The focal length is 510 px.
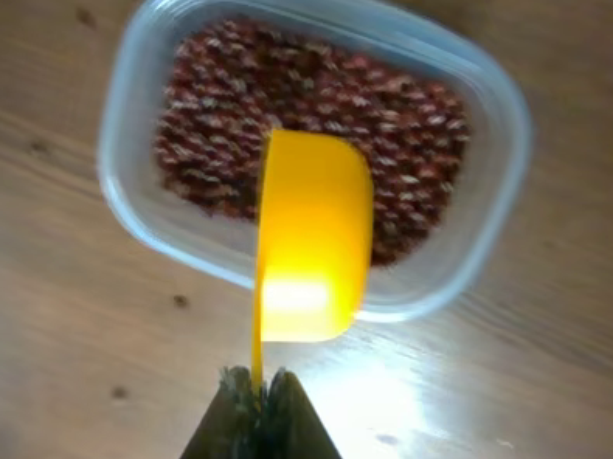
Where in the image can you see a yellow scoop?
[311,234]

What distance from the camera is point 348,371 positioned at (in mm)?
309

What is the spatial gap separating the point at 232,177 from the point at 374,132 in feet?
0.221

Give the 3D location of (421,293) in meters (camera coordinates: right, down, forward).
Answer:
(0.048, 0.027, 0.216)

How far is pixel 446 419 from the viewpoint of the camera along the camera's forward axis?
31.7cm

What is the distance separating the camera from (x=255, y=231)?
0.763ft

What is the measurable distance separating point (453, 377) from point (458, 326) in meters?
0.034

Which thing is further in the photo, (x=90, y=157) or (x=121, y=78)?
(x=90, y=157)

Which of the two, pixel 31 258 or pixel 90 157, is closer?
pixel 90 157

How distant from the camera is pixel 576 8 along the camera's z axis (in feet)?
0.804

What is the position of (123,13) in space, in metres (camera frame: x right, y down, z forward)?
(-0.095, -0.112, 0.249)

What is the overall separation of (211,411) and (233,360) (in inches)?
9.57

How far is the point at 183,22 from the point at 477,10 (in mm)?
143

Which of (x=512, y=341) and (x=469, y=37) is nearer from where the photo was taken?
(x=469, y=37)

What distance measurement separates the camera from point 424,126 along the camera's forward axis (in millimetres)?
223

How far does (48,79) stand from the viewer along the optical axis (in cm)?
26.0

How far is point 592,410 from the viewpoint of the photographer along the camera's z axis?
12.29 inches

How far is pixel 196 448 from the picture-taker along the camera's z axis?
6.4cm

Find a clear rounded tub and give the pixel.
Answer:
[494,95]
